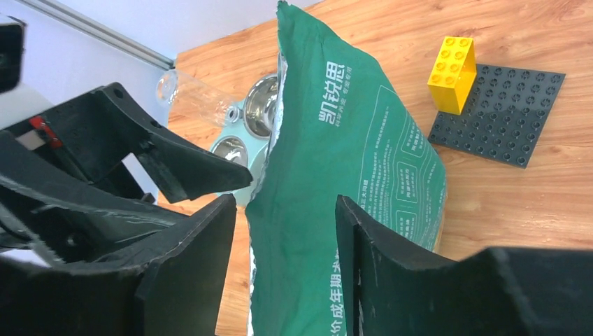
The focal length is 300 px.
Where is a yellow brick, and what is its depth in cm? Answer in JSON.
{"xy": [452, 77], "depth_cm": 35.3}
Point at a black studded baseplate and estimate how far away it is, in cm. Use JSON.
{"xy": [495, 131], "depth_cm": 40.6}
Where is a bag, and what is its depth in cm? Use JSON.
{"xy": [352, 150], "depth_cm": 18.9}
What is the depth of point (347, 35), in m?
0.57
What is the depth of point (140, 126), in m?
0.21
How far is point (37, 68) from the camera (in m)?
0.67
